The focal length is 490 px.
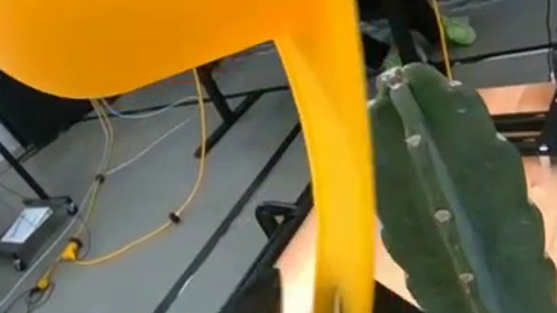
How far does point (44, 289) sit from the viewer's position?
109.77 inches

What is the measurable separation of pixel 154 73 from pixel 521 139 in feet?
2.324

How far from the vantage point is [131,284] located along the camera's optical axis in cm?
243.8

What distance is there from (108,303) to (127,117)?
2.794m

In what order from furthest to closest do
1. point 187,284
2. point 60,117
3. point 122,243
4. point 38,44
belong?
1. point 60,117
2. point 122,243
3. point 187,284
4. point 38,44

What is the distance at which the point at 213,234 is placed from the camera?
2.507m

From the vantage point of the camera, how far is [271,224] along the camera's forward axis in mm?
781

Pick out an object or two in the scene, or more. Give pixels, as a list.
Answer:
- green cactus (474, 211)

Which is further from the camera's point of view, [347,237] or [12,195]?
[12,195]

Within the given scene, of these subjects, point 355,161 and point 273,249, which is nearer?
point 355,161

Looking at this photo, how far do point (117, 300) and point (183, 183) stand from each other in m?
0.970

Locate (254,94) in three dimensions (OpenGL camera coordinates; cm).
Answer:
(-18.9, 46.8, -386.3)

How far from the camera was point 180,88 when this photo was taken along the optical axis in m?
4.763

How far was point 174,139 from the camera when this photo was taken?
3880mm

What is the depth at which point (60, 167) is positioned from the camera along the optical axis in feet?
14.692

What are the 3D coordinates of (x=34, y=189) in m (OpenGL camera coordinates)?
(-1.872, -0.250, -3.684)

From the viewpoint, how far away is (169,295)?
223.0 centimetres

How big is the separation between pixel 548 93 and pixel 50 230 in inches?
130.11
